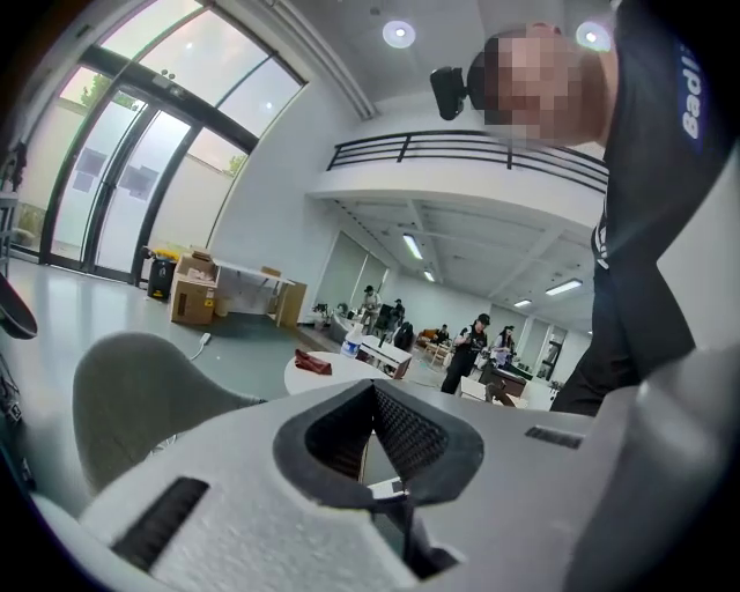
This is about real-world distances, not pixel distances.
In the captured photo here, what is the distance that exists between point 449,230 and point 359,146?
233.6 cm

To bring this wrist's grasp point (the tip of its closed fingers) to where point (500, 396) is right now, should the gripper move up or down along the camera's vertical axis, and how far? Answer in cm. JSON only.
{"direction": "down", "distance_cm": 66.9}

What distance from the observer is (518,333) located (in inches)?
169.06

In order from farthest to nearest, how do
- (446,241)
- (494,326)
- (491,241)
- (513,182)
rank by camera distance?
1. (494,326)
2. (446,241)
3. (491,241)
4. (513,182)

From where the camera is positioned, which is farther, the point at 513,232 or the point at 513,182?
the point at 513,232

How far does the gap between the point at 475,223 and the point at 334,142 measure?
310.9 cm

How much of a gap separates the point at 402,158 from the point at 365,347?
271.8 cm

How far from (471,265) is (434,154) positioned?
2.87 metres

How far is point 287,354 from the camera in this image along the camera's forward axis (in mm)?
1952

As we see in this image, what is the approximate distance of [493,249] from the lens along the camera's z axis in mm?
2799

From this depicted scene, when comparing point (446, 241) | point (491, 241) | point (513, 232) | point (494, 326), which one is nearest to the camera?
point (513, 232)

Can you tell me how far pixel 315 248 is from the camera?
3499 millimetres

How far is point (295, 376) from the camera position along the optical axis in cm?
51.5

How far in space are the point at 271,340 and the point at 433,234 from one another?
2904mm

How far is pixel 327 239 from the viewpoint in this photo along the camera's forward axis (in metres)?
3.69

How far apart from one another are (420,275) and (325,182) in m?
3.82

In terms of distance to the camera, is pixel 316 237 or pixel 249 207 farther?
pixel 316 237

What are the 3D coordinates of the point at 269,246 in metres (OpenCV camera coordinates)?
(-1.711, -0.832, 2.686)

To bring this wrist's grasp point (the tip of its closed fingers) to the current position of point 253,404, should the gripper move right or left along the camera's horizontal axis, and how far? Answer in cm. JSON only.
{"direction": "left", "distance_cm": 31.6}

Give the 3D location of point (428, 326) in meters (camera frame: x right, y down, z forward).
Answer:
(1.743, 0.938, 5.050)

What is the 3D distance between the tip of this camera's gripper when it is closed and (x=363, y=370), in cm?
69.4

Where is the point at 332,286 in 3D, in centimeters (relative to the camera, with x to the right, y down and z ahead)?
(-99.2, -24.5, 449.8)

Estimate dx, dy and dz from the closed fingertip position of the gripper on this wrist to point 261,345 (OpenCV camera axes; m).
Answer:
(-1.306, 0.543, 1.746)

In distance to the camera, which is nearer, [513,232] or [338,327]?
[513,232]

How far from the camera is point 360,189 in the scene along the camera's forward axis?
223.6 centimetres

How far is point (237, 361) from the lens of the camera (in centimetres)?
134.4

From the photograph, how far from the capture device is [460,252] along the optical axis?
3.59m
